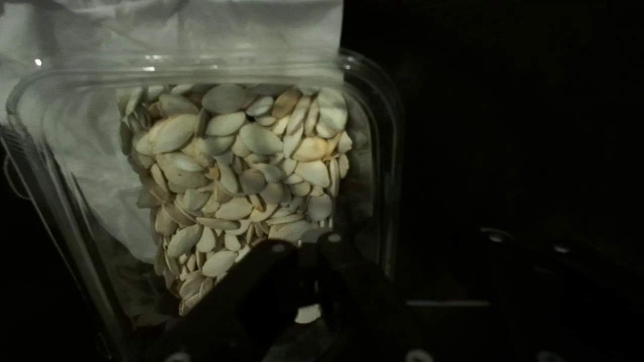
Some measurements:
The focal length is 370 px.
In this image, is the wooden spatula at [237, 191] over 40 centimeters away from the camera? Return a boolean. I can't tell, because I don't see any wooden spatula.
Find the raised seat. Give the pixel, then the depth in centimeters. I can't tell, because I don't see any raised seat.
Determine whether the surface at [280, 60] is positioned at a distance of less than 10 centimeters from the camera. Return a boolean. false
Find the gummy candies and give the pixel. No gummy candies in view, so I can't say.
